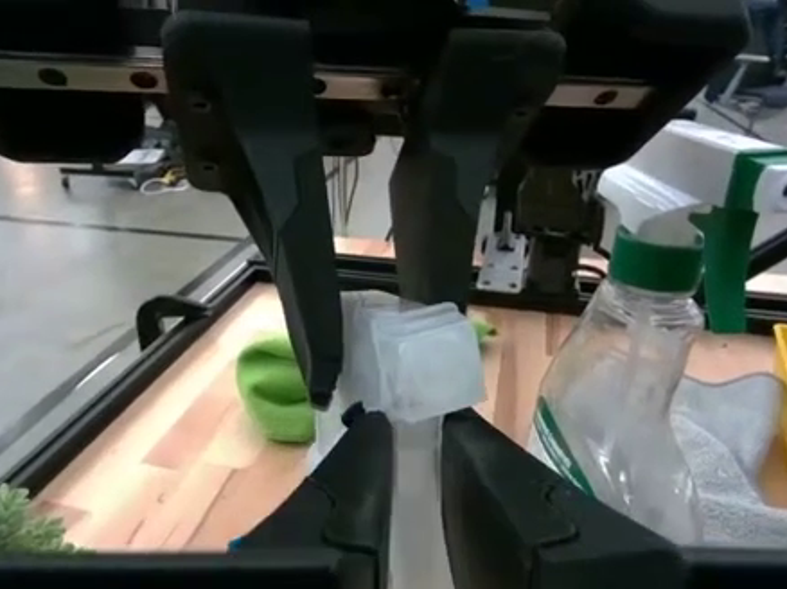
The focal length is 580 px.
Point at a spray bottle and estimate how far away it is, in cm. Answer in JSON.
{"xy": [708, 178], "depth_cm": 17.2}
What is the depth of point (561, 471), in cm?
26.2
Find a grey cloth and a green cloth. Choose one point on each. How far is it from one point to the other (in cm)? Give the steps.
Grey cloth: pixel (725, 413), depth ~ 45.9 cm
Green cloth: pixel (270, 383), depth ~ 48.0 cm
Gap across the image ~ 36.4 cm
Depth gap = 48.0 - 45.9 = 2.1 cm
Total distance = sqrt(gap across the image**2 + depth gap**2) = sqrt(36.4**2 + 2.1**2) = 36.5 cm
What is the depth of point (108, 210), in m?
3.69
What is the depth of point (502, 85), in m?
0.12
